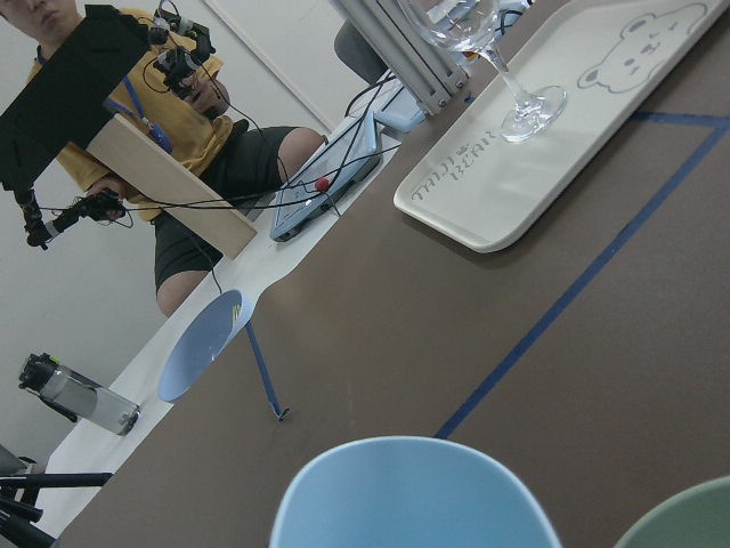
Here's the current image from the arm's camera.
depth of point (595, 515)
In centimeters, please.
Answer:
Around 26.0 cm
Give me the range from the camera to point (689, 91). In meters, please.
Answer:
Around 0.392 m
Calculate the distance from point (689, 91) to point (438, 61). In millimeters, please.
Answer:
Around 329 mm
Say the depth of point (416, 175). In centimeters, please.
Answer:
Around 60.0 cm
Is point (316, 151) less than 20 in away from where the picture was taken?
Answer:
No
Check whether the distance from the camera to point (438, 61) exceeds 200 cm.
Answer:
No
